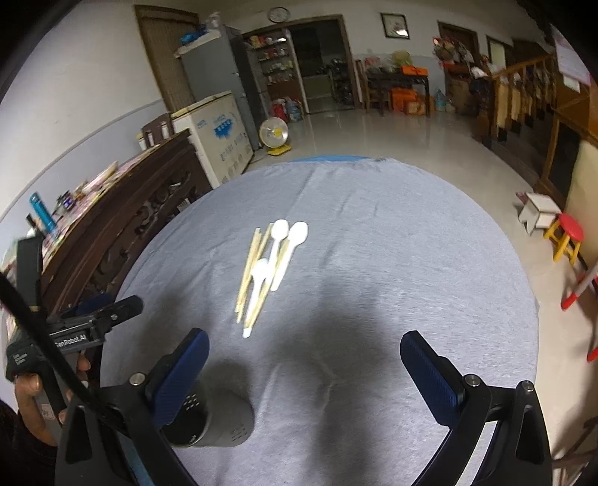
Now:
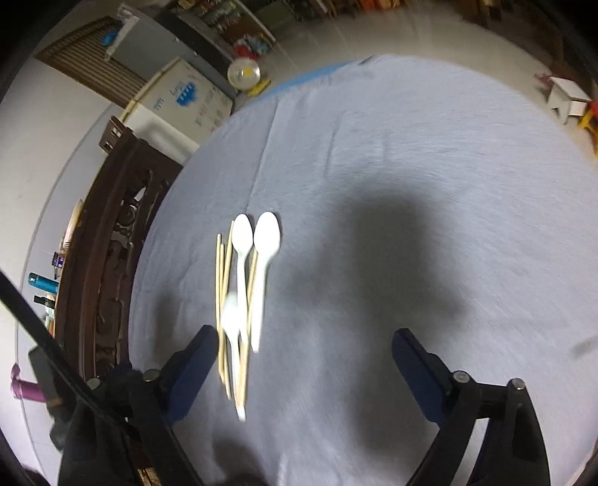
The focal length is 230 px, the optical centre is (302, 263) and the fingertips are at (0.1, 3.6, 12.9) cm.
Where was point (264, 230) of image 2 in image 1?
[296, 230]
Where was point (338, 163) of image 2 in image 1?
[348, 211]
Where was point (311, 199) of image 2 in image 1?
[328, 223]
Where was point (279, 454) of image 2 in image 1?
[272, 364]
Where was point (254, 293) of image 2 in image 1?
[282, 260]
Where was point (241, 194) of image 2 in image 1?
[279, 211]
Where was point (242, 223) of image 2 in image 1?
[280, 224]
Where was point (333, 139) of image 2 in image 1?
[348, 198]
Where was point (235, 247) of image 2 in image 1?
[272, 235]
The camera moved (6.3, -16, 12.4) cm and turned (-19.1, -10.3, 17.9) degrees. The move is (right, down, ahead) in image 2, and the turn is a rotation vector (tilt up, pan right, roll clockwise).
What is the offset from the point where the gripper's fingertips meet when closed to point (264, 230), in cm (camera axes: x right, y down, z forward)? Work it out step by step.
Same point in image 1: (296, 230)
Lens distortion: small
With the camera's turn undone = (296, 230) rotated by (19.1, 10.3, -17.9) degrees = (315, 142)
Disparity in y = 142 − 230 = -88 px
Pixels from centre = 142 − 263 = -121 px
Depth = (focal length × move down − pixels from centre × move ahead) / disparity = (230 × (-16) − (-121) × 12.4) / (-88) = (-3680 − (-1500.4)) / (-88) = -2179.6 / (-88) = 24.8 cm
Right of the camera = (x − centre x) × depth / focal length = (264 − 302) × 24.8 / 230 = -4.1 cm
Down from the camera = (y − centre y) × depth / focal length = (230 − 263) × 24.8 / 230 = -3.6 cm
From the fingertips = (right, down, depth) − fingertips = (-4.1, -3.6, 24.8) − (0.1, 3.6, 12.9) = (-4.2, -7.2, 11.9) cm
Between the fingers? no
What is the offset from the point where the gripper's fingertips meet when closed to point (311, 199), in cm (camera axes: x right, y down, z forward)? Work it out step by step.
Same point in image 1: (328, 223)
Lens distortion: small
With the camera's turn undone = (328, 223) rotated by (19.1, 10.3, -17.9) degrees = (348, 119)
Disparity in y = 119 − 199 = -80 px
Pixels from centre = 119 − 263 = -144 px
Depth = (focal length × move down − pixels from centre × move ahead) / disparity = (230 × (-16) − (-144) × 12.4) / (-80) = (-3680 − (-1785.6)) / (-80) = -1894.4 / (-80) = 23.7 cm
Right of the camera = (x − centre x) × depth / focal length = (311 − 302) × 23.7 / 230 = 0.9 cm
Down from the camera = (y − centre y) × depth / focal length = (199 − 263) × 23.7 / 230 = -6.6 cm
From the fingertips = (right, down, depth) − fingertips = (0.9, -6.6, 23.7) − (0.1, 3.6, 12.9) = (0.8, -10.2, 10.8) cm
Between the fingers? no
